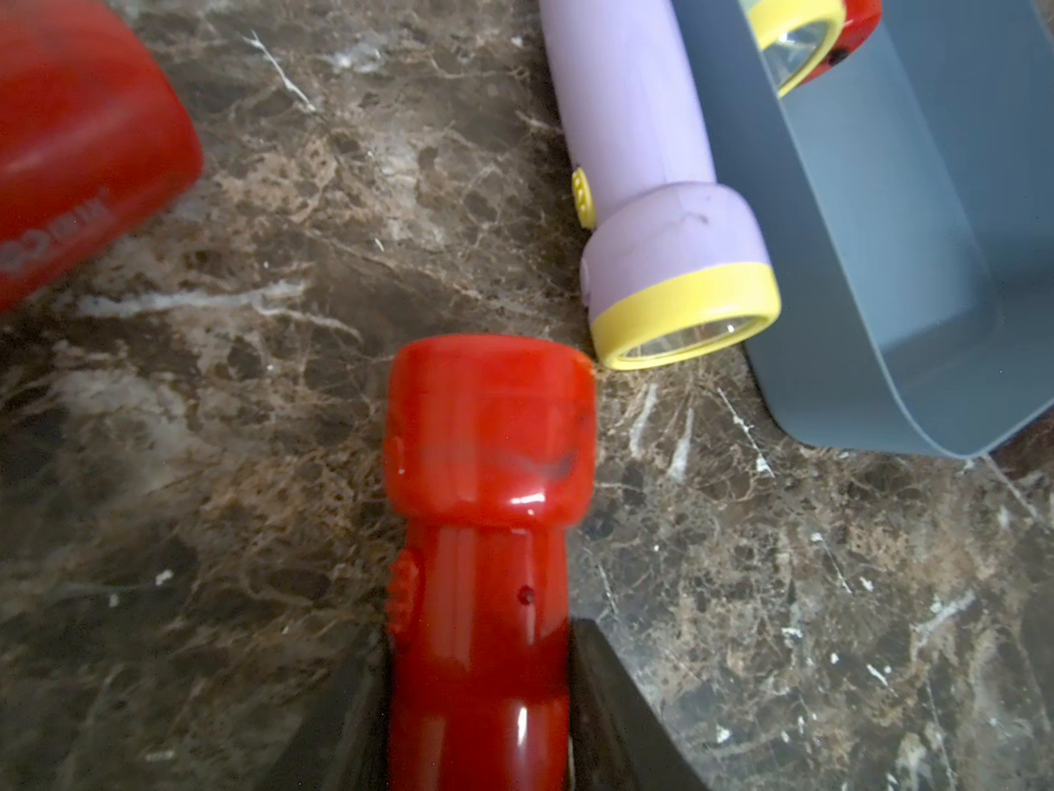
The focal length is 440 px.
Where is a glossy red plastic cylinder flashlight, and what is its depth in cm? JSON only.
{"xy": [501, 706], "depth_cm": 7.3}
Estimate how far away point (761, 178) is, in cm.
13.0
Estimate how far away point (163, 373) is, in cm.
10.2
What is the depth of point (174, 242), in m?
0.107
